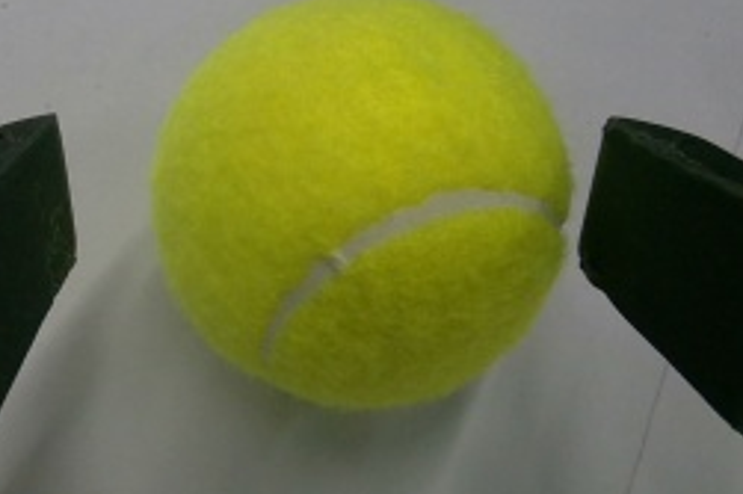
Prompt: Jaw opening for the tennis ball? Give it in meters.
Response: 0.059 m

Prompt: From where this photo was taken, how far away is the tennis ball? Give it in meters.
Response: 0.077 m

